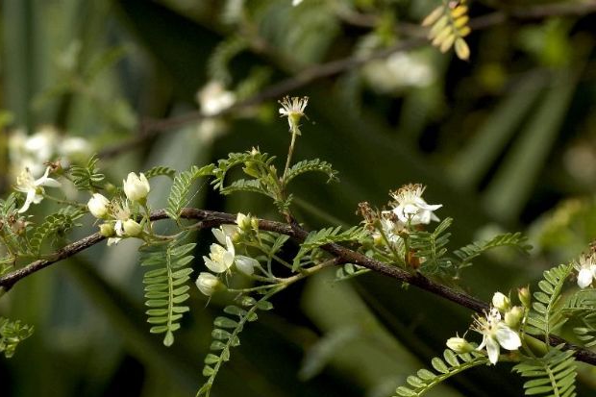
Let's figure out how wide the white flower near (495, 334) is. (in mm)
Somewhere near 12mm.
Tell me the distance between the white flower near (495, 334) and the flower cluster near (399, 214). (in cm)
Approximately 5.2cm.
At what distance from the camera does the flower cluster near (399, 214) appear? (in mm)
I'd say 473mm.
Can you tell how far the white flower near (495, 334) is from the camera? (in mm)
443mm.
